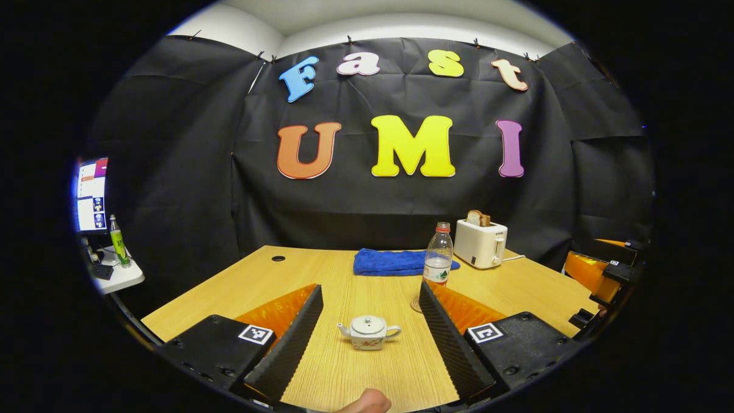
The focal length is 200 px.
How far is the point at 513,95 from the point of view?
57.8 cm

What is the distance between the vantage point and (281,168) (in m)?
0.77

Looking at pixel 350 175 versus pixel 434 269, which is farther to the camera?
pixel 350 175

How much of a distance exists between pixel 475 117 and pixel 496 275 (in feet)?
2.27

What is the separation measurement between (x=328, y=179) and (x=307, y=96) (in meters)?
0.51

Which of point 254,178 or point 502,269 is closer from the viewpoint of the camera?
point 502,269

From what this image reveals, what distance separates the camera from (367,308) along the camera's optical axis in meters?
0.37

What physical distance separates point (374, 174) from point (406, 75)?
56.3 cm

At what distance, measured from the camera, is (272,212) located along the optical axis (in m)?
0.78

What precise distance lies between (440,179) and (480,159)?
7.75 inches

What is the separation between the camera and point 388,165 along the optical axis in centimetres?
72.0

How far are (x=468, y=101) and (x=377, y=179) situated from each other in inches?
22.33

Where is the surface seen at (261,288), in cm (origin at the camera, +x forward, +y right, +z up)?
(41.4, -27.8, -24.0)

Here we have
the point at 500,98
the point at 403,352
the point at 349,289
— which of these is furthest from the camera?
the point at 500,98

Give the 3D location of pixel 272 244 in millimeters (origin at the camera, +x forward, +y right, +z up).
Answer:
(812, -440, -200)

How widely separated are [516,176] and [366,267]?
716 millimetres

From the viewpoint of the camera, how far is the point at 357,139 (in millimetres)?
743

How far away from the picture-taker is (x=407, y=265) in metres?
0.55

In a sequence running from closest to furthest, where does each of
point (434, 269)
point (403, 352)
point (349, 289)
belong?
1. point (403, 352)
2. point (434, 269)
3. point (349, 289)

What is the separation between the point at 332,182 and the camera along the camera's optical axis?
2.456 ft

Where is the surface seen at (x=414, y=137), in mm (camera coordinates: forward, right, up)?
(698, 184, 306)

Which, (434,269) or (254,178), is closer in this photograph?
(434,269)

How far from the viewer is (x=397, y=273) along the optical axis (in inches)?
20.85
